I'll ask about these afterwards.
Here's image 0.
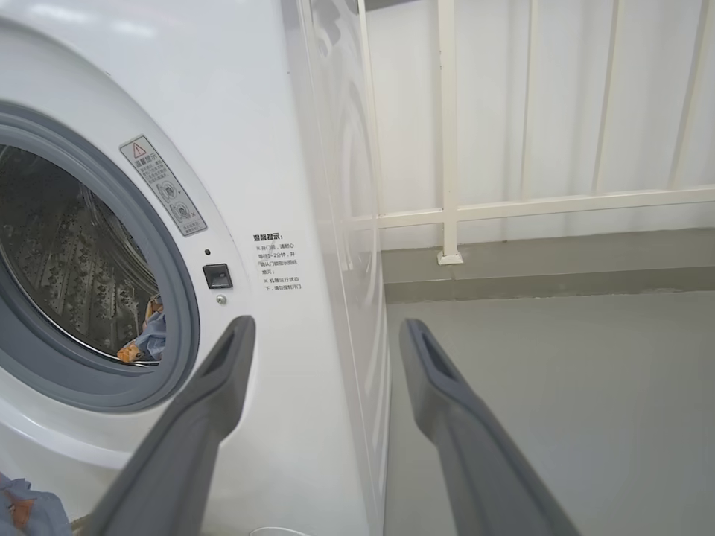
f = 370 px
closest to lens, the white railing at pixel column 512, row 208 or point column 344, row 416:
point column 344, row 416
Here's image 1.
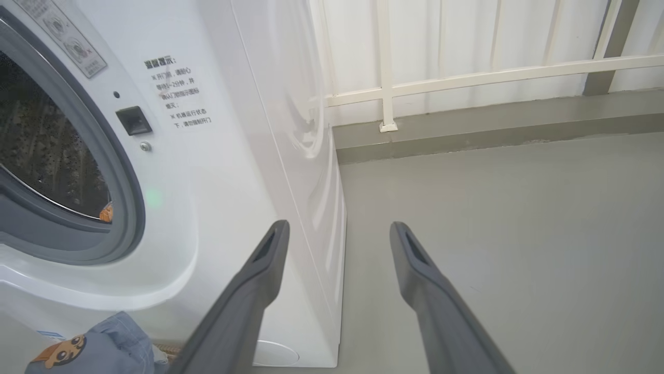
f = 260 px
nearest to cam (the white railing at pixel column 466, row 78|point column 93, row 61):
point column 93, row 61
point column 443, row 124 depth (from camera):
94.4 cm
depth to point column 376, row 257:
60.0 cm
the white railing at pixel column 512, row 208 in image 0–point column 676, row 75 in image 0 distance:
43.9 cm
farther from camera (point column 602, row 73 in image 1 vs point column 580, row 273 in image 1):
point column 602, row 73 in image 1
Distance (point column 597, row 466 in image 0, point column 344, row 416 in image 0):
48.1 cm
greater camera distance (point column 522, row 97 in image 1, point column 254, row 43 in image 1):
point column 522, row 97 in image 1
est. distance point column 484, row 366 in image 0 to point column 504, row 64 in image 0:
68.5 cm
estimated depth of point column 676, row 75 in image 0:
85.0 cm
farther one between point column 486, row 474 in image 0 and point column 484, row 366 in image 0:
point column 484, row 366 in image 0
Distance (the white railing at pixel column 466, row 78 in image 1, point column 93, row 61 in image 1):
95.5 cm
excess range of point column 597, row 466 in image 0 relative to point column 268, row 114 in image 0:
35.7 cm
